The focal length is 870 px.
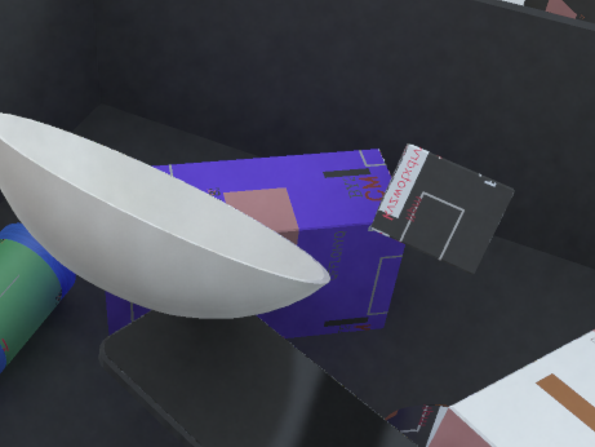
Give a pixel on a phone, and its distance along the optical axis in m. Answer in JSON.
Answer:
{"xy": [275, 437], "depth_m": 0.369}

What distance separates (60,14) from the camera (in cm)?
58.1

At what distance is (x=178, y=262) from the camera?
0.31 m

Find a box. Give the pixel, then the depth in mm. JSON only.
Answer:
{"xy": [442, 208], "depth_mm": 344}

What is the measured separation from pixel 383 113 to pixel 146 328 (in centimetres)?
25.6

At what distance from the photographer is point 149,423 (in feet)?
1.57

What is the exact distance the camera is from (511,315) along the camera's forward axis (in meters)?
0.56

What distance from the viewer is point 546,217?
0.59 metres

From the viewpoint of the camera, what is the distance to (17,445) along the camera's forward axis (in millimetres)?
459

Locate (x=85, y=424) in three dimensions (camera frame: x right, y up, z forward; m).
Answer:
(-0.117, -0.111, 0.473)

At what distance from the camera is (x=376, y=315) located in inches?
20.99

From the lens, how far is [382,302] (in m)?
0.53

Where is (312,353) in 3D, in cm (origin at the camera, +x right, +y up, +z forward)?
(0.9, -7.8, 52.5)

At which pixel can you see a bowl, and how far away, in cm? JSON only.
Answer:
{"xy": [134, 243], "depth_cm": 30.8}
